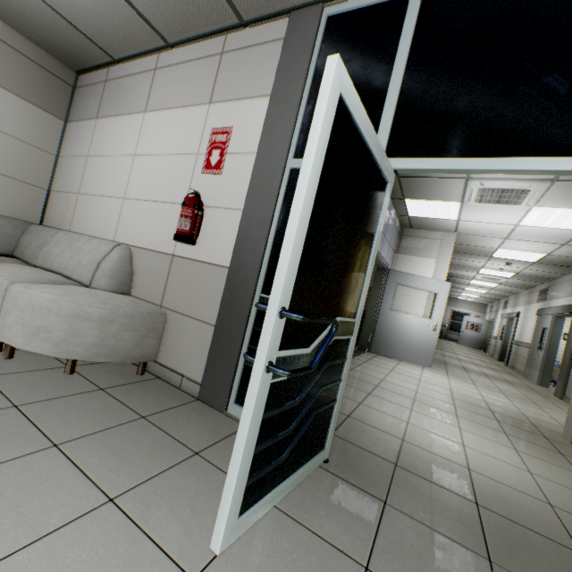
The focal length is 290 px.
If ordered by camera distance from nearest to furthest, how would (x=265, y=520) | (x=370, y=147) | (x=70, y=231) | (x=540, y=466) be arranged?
(x=265, y=520) → (x=370, y=147) → (x=540, y=466) → (x=70, y=231)

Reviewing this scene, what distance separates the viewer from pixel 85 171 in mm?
3678

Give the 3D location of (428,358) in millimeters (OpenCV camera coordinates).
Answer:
(3312, 1692, 6645)

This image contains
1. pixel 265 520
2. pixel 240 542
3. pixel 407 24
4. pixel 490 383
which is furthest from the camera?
pixel 490 383

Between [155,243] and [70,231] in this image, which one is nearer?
[155,243]

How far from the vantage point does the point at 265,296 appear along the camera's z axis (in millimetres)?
2238

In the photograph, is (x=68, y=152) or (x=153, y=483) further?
(x=68, y=152)

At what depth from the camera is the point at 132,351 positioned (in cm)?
239

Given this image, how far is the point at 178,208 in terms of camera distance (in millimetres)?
2785

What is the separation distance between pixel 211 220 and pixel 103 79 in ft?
9.73

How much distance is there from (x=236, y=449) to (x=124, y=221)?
2.93 metres

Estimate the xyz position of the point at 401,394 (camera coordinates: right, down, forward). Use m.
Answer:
(1.59, 1.50, 3.94)

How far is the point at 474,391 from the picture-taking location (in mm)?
5348

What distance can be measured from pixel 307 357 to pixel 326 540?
31.8 inches

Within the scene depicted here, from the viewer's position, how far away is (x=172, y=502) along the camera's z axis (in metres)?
1.29

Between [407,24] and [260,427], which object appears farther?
[407,24]

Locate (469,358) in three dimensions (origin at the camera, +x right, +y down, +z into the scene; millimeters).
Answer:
(7330, 2907, 11414)

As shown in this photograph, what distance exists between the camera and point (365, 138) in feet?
4.75

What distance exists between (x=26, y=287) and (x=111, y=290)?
63 centimetres

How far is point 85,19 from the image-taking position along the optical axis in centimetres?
298

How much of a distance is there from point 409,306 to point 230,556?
22.9 ft

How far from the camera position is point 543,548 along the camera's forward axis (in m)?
1.57

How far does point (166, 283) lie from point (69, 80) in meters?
3.61
